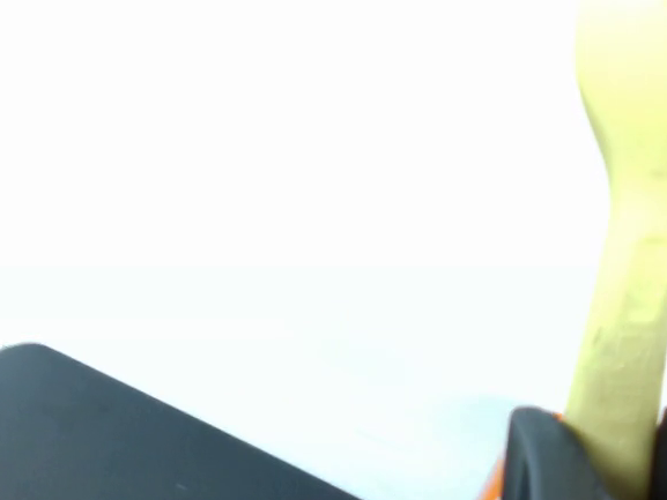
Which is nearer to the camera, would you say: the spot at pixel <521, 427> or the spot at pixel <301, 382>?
The spot at pixel <521, 427>.
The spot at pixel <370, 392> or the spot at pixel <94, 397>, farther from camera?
The spot at pixel <94, 397>.
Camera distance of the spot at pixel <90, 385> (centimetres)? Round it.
48 cm.
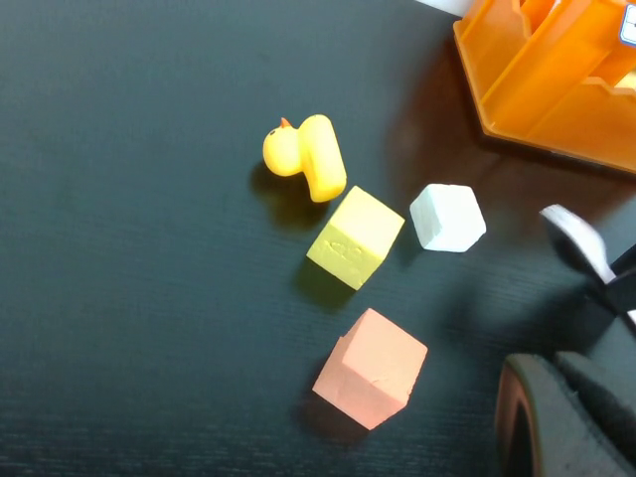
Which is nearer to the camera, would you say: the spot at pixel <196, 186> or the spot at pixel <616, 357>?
The spot at pixel <196, 186>.
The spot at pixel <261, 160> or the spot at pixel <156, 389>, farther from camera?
The spot at pixel <261, 160>.
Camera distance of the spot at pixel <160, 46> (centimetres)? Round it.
40 cm.
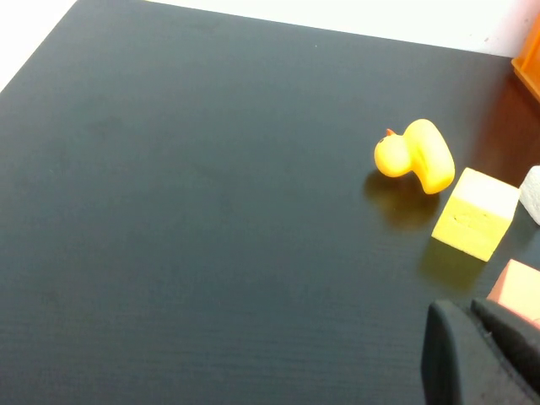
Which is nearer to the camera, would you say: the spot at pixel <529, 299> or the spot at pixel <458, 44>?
The spot at pixel <529, 299>.
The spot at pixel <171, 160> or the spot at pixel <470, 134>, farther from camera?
The spot at pixel <470, 134>.
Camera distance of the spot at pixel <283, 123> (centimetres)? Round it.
41 cm.
